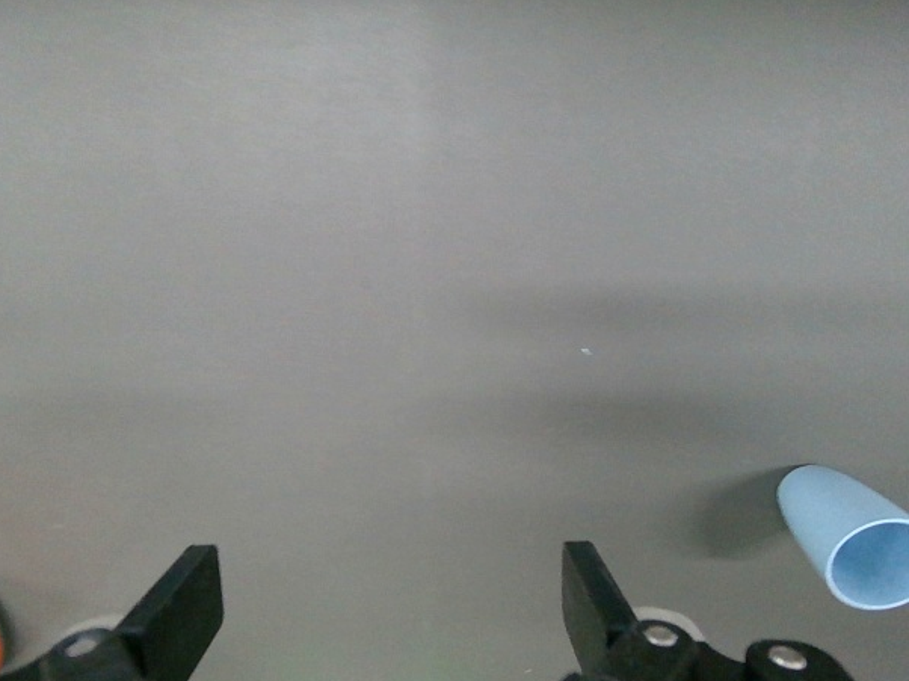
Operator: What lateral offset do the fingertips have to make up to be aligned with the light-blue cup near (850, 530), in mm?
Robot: 323mm right
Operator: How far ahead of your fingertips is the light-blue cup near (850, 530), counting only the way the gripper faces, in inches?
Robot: 10.3in
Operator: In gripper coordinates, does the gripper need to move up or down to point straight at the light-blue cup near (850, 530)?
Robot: down
